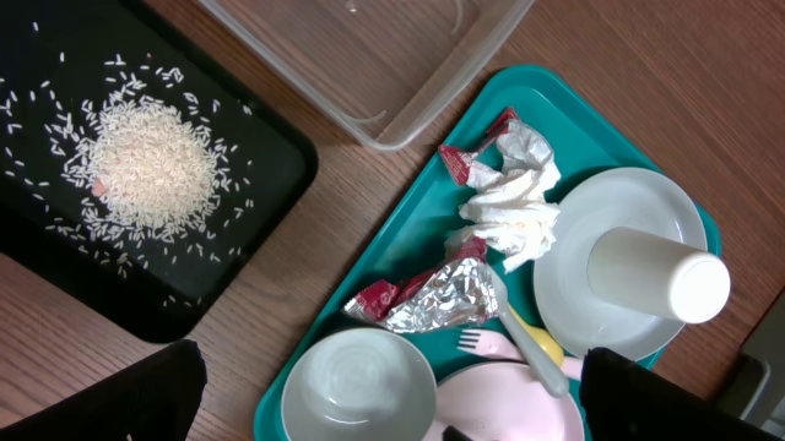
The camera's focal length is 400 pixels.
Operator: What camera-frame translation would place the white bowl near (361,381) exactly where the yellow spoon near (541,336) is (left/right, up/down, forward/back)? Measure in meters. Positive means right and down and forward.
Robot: [0.163, -0.036, 0.012]
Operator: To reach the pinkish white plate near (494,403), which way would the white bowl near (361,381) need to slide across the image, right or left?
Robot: right
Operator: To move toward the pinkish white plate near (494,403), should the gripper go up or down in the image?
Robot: down
